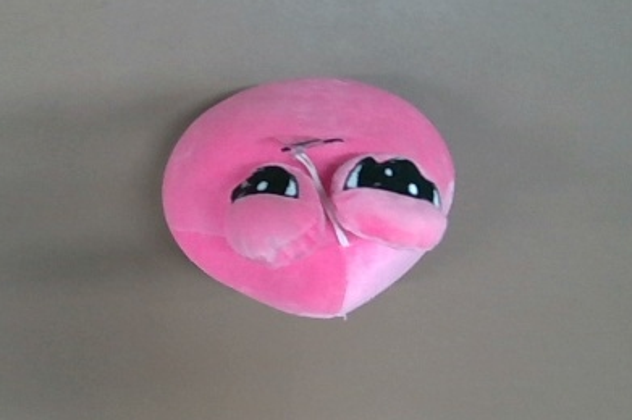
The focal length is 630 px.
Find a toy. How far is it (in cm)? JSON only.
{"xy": [306, 194], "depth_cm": 29.8}
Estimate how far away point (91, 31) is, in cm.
44.0
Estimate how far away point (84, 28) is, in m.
0.439
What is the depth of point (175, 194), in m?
0.392
